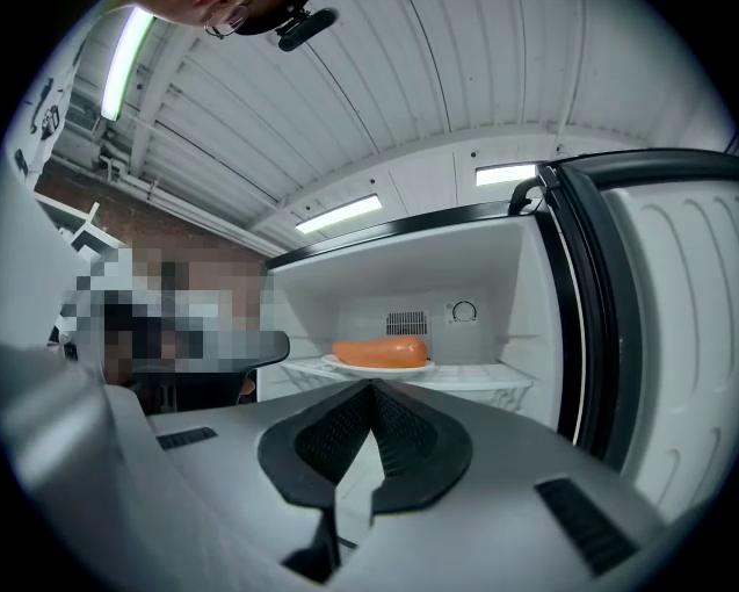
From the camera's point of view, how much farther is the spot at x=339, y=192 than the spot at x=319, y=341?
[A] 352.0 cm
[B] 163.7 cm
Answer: [B]
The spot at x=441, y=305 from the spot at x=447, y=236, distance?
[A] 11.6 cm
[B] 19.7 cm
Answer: [B]
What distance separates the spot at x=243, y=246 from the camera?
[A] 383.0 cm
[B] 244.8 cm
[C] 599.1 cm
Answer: [B]
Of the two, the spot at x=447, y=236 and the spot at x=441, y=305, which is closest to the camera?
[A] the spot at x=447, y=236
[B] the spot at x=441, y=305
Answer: [A]
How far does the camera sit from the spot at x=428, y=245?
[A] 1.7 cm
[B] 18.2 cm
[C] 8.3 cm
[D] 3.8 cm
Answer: [B]
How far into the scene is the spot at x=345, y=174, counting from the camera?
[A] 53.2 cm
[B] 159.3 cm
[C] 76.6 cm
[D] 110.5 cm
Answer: [B]
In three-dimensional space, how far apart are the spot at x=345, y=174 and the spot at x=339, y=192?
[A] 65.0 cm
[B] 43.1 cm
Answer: [B]
